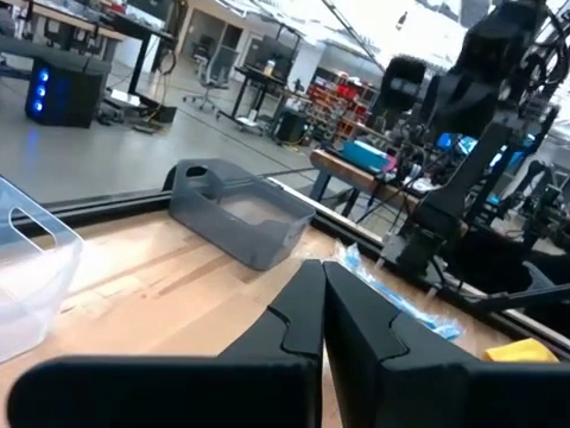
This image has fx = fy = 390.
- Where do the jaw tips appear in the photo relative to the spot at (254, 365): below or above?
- In the photo, the jaw tips are above the spot at (254, 365).
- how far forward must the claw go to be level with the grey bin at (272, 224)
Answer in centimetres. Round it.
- 39 centimetres.
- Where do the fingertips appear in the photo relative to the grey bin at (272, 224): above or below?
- In the photo, the fingertips are below the grey bin at (272, 224).
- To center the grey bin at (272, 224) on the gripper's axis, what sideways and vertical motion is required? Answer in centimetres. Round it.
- It's 3 centimetres to the left and 13 centimetres down in the gripper's frame.
